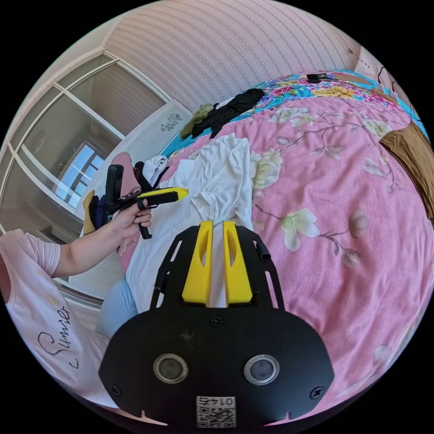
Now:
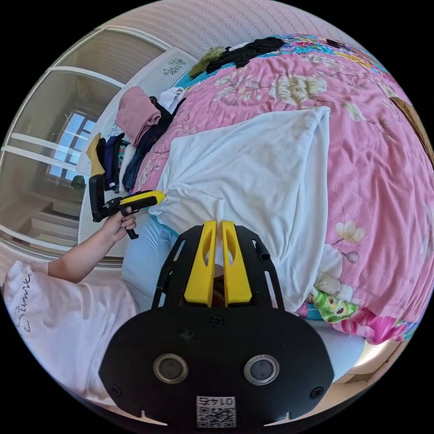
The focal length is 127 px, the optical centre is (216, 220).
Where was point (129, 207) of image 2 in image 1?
moved
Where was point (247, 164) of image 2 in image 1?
hidden
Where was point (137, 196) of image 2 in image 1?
moved
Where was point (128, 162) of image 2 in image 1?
hidden
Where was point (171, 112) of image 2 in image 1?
[152, 184]
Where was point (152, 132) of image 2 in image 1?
hidden
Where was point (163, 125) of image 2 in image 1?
hidden
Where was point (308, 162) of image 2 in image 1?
hidden
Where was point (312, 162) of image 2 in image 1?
hidden
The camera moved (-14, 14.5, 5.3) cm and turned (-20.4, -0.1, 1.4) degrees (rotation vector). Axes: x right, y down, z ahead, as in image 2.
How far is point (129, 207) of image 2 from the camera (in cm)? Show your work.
In image 1: it moved, so can't triangulate
Estimated depth ≈ 23.1 cm
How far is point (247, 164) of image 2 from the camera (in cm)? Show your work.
In image 1: hidden, so can't triangulate
Estimated depth ≈ 20.6 cm
